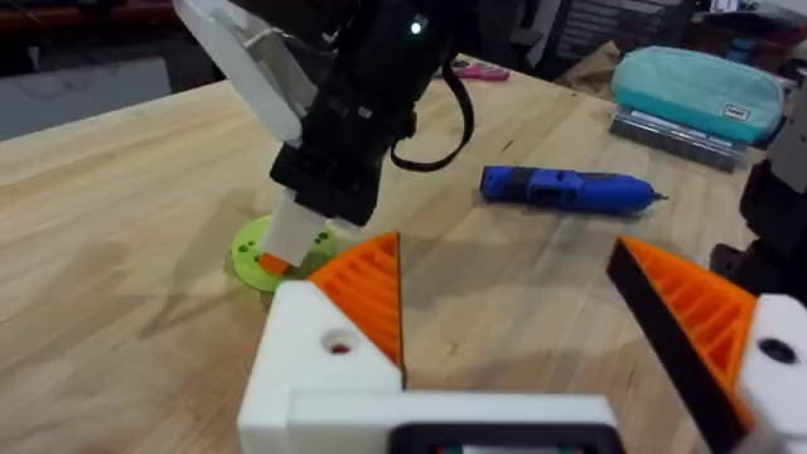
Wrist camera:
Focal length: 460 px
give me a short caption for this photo A robot arm reaches down to a green disc on a wooden workbench scattered with tools.
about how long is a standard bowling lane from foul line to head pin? 60 feet, about 18.3 metres
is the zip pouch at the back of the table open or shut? it looks shut
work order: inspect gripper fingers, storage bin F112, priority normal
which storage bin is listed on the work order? The work order lists storage bin F112.
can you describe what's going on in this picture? A robot gripper with orange ribbed fingers is in the foreground over a light wooden table, while another dark and white arm reaches down to a round green piece. A blue handheld tool lies on the table, with a teal pouch and some clutter further back.
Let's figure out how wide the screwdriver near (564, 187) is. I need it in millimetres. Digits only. 48
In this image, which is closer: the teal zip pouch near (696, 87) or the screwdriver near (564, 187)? screwdriver
